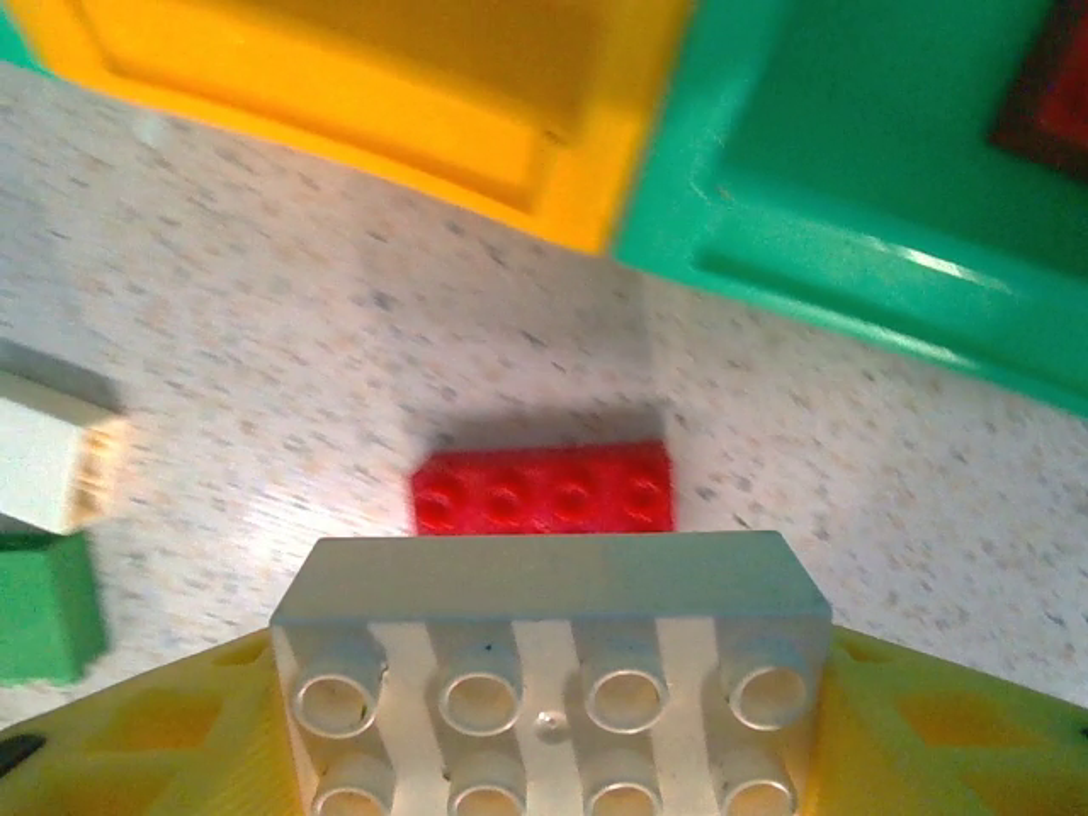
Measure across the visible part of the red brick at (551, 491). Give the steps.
True size: about 6.1 cm
Opposite edges: (412, 500), (672, 485)
Size in pixels = sqrt((672 - 412)^2 + (500 - 485)^2) = 260 px
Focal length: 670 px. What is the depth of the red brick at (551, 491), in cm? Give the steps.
Depth = focal length * true size / size in pixels = 670 * 6.1 / 260 = 15.7 cm
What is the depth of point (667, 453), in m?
0.162
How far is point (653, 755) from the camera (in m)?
0.078
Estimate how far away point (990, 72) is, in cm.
14.6
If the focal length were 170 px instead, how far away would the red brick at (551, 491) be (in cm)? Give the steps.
Depth = focal length * true size / size in pixels = 170 * 6.1 / 260 = 4.0 cm
